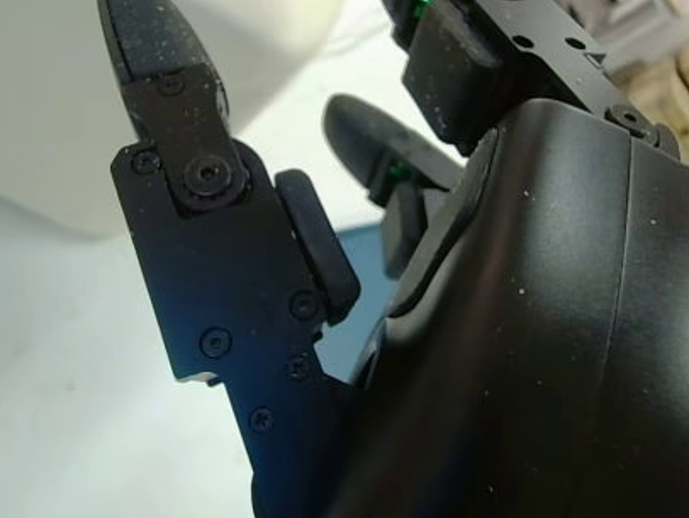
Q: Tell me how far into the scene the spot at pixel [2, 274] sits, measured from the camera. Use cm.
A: around 23cm
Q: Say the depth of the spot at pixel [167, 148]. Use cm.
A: around 8cm
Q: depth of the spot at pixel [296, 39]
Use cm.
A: around 15cm
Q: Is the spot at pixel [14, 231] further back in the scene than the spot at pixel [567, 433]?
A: yep
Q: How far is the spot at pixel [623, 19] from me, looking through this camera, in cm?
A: around 293cm
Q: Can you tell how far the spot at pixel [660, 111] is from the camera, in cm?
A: around 268cm
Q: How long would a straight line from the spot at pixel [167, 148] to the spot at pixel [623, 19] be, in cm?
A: around 363cm
